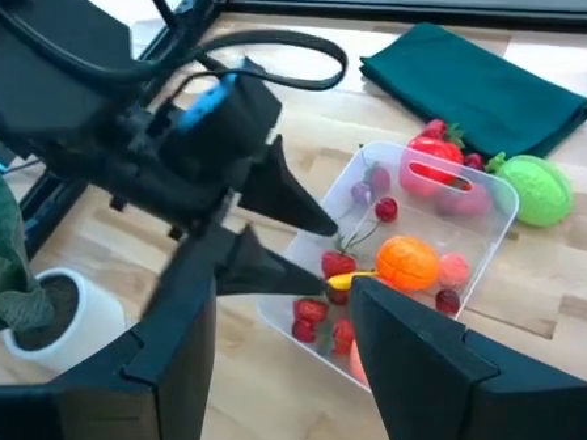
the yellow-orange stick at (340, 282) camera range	391 mm.
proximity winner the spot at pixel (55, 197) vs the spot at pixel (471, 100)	The spot at pixel (471, 100).
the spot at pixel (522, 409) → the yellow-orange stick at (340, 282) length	339 mm.
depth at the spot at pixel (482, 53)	520 mm.
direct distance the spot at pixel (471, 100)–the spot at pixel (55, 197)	540 mm.
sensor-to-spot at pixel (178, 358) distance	65 mm.
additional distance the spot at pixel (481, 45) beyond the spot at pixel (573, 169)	109 mm.
